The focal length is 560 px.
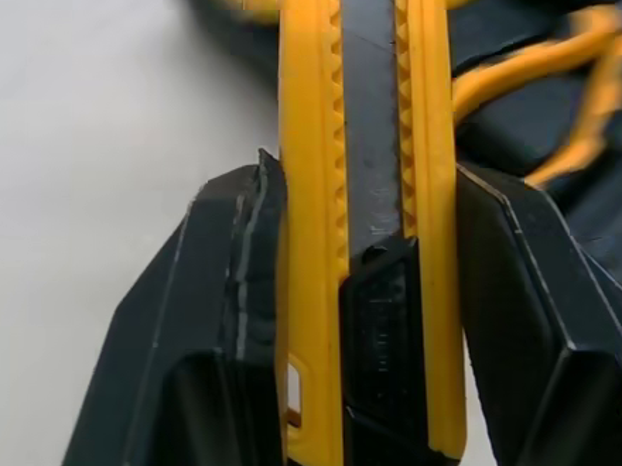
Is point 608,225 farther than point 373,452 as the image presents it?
Yes

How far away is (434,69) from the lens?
98mm

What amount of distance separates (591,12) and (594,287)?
0.595 ft

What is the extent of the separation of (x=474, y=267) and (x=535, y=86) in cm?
12.8

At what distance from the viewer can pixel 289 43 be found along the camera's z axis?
10.0 centimetres

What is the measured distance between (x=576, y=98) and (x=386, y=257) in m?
0.127

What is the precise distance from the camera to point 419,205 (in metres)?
0.094

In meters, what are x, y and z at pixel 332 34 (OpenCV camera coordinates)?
(0.004, -0.036, 0.099)

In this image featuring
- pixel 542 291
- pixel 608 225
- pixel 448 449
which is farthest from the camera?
pixel 608 225

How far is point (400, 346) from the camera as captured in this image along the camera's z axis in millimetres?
93

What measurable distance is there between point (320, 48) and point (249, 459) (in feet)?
0.223

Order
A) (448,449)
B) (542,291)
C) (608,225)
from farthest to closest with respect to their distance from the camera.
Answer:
(608,225)
(448,449)
(542,291)

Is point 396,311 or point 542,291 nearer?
point 542,291

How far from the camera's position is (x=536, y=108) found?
0.592 feet

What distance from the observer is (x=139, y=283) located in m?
0.066

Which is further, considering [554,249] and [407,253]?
[407,253]

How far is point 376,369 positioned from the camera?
0.093 m

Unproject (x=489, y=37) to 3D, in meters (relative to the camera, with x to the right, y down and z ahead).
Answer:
(0.067, -0.073, 0.201)

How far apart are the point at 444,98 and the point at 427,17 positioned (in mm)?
16

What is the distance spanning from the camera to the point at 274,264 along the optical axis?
0.065 metres

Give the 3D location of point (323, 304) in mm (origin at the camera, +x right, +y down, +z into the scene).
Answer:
(2, 12, 93)

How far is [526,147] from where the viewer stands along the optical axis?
174 mm

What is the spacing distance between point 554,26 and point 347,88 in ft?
0.474
